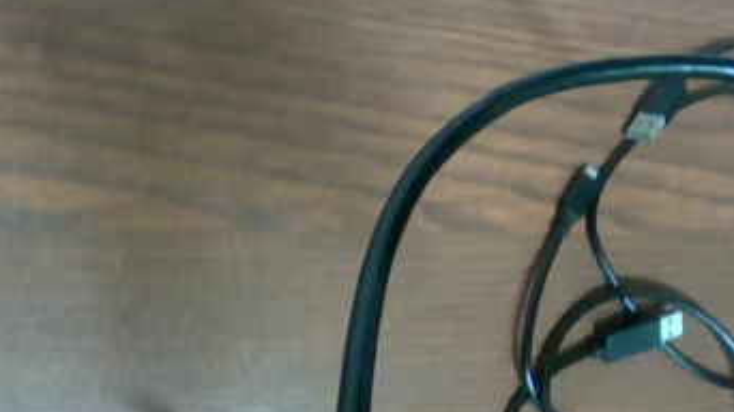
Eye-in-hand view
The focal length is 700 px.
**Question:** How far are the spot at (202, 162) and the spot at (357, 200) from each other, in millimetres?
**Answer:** Best guess: 63 millimetres.

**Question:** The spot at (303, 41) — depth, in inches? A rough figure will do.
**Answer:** That's 12 inches.

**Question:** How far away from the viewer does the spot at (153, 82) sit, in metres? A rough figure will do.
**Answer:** About 0.27 metres.

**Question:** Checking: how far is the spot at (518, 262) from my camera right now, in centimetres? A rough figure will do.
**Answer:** About 30 centimetres.

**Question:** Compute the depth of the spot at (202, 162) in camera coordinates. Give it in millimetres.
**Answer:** Maybe 271 millimetres.

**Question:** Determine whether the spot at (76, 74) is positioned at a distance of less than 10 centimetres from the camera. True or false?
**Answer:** false

